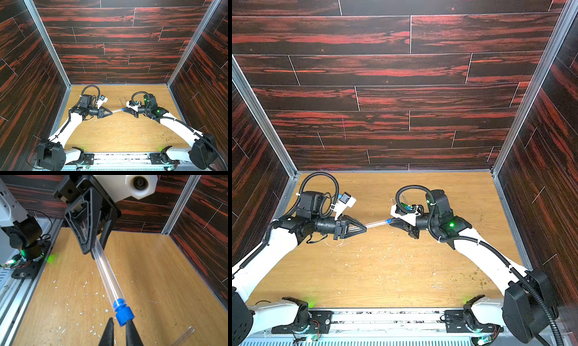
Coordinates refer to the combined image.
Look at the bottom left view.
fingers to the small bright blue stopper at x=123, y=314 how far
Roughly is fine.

Measured at the fingertips, my distance to the small bright blue stopper at x=123, y=314 is 1 centimeter.

